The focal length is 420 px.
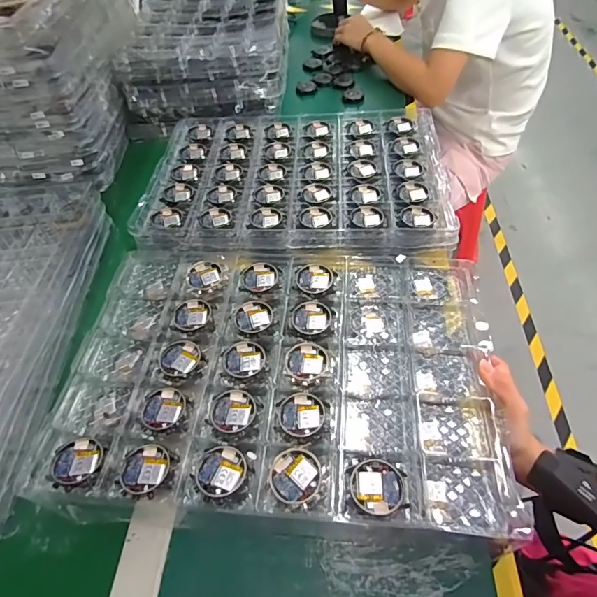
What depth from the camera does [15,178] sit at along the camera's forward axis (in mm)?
699

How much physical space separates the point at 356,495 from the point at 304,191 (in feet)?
1.387

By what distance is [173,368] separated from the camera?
0.452 meters

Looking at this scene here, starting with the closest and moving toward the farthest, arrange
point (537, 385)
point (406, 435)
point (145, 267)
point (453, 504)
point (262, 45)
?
point (453, 504), point (406, 435), point (145, 267), point (262, 45), point (537, 385)

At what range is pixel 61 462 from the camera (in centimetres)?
39.0

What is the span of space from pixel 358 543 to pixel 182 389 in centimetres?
22.1

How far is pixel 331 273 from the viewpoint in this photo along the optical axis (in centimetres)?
52.1

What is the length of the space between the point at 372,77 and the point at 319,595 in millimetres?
941

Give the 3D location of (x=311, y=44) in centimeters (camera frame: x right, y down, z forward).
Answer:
(3.2, -63.0, 105.0)

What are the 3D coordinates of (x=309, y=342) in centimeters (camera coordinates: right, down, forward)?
(1.2, 4.8, 46.1)

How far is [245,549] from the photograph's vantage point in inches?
14.64

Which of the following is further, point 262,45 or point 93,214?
point 262,45

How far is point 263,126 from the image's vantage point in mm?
745

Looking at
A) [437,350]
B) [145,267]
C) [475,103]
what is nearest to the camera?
[437,350]

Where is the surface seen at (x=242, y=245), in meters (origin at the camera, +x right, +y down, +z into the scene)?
(-0.078, -0.074, 0.589)

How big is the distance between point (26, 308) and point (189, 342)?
0.582 ft

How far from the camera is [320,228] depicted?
575mm

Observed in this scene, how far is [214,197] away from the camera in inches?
24.63

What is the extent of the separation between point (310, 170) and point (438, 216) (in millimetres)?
211

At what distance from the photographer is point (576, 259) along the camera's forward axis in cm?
184.7

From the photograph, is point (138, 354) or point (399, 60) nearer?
point (138, 354)

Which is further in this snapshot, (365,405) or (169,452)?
(365,405)

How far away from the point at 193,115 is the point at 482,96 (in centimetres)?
65.3
